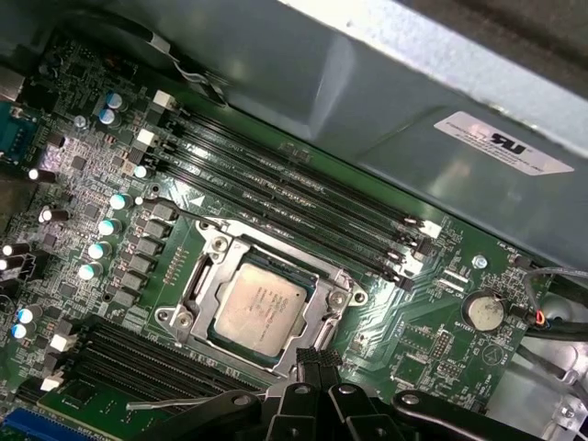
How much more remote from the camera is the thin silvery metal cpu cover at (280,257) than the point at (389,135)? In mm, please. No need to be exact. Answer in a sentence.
The extra depth of the thin silvery metal cpu cover at (280,257) over the point at (389,135) is 73 mm.
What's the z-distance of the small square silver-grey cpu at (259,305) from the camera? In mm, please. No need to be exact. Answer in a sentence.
The small square silver-grey cpu at (259,305) sits 193 mm from the camera.
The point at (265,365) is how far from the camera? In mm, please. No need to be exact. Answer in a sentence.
The picture puts the point at (265,365) at a depth of 199 mm.
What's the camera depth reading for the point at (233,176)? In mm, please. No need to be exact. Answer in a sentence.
The camera sees the point at (233,176) at a depth of 194 mm.
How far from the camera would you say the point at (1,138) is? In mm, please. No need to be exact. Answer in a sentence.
In camera coordinates, the point at (1,138) has a depth of 182 mm.
